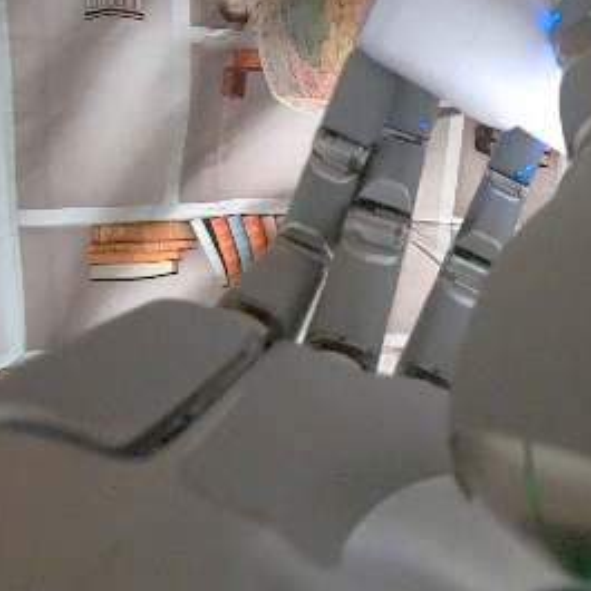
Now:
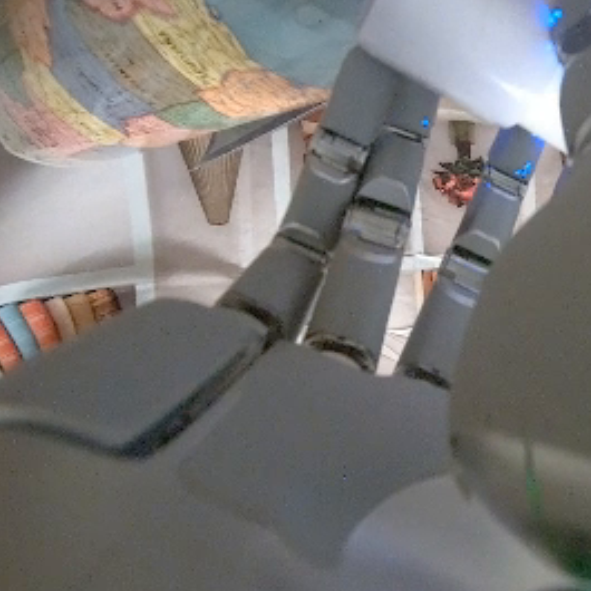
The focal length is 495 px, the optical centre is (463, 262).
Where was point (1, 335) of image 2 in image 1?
[227, 238]
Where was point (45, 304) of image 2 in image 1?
[261, 219]
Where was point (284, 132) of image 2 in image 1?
hidden
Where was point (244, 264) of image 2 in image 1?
[411, 214]
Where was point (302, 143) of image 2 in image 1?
hidden
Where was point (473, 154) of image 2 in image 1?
out of view
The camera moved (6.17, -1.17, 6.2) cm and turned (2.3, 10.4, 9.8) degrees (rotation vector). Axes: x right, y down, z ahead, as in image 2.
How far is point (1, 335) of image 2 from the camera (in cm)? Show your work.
Same point in image 1: (227, 238)
Lens distortion: small
With the camera's turn undone = (227, 238) rotated by (-2.3, -10.4, -9.8) degrees = (106, 310)
Shift in x = 106 - 1 = 105 px
Pixels from centre = 106 - 463 = -357 px
Depth = (focal length × move right - pixels from centre × move ahead) / shift = (495 × 6.17 - (-357) × 6.2) / 105 = (3054.15 - (-2213.4)) / 105 = 5267.55 / 105 = 50.2 cm
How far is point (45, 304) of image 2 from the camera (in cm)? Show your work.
Same point in image 1: (261, 219)
Lens distortion: small
With the camera's turn undone = (261, 219) rotated by (-2.3, -10.4, -9.8) degrees = (144, 282)
Shift in x = 144 - 45 = 99 px
Pixels from centre = 144 - 463 = -319 px
Depth = (focal length × move right - pixels from centre × move ahead) / shift = (495 × 6.17 - (-319) × 6.2) / 99 = (3054.15 - (-1977.8)) / 99 = 5031.95 / 99 = 50.8 cm
